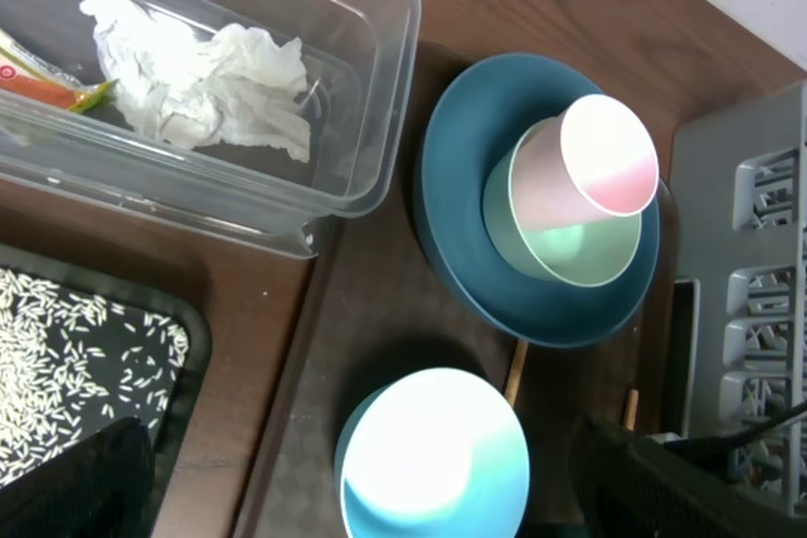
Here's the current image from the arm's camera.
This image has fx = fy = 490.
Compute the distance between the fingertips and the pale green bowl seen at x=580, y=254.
approximately 29.6 cm
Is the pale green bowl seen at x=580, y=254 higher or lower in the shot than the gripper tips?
higher
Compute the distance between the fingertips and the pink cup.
approximately 27.5 cm
